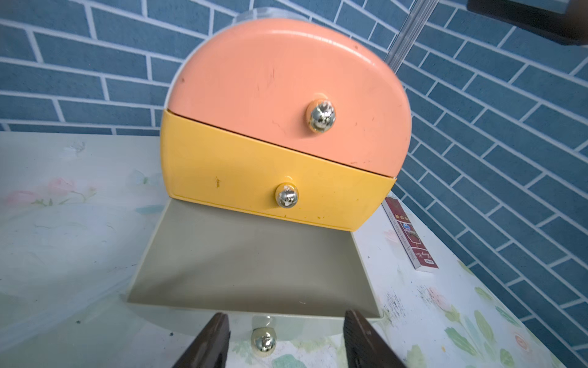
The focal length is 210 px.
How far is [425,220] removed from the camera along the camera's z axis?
0.606 metres

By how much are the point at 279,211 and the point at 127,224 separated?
212 millimetres

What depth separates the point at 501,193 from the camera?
475 millimetres

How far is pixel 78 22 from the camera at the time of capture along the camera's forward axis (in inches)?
10.82

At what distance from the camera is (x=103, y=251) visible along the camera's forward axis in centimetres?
22.6

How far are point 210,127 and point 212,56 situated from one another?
40mm

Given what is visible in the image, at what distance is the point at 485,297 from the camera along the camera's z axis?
0.439 meters

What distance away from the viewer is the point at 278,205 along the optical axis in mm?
187

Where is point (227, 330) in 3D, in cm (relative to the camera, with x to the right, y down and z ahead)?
(-2.9, 6.0, 8.6)

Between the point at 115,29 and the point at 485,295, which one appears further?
the point at 485,295

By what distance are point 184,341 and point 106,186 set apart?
230 mm

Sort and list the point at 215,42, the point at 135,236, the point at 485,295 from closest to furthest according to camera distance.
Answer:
the point at 215,42, the point at 135,236, the point at 485,295

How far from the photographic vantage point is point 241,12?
1.191 ft

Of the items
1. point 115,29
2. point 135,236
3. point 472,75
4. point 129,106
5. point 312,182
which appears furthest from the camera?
point 472,75

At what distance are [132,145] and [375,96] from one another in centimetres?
40.1

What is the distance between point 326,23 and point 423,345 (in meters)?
0.578

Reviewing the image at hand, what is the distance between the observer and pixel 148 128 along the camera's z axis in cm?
39.8

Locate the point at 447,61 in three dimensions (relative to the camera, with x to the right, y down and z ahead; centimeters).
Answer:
(37.5, -27.9, 54.0)

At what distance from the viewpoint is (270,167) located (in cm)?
16.5

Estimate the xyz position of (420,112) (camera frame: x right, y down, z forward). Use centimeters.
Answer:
(34.8, -18.2, 59.9)

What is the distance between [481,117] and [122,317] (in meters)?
0.718

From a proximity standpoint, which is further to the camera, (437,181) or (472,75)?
(437,181)

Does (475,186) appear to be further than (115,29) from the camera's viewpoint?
Yes
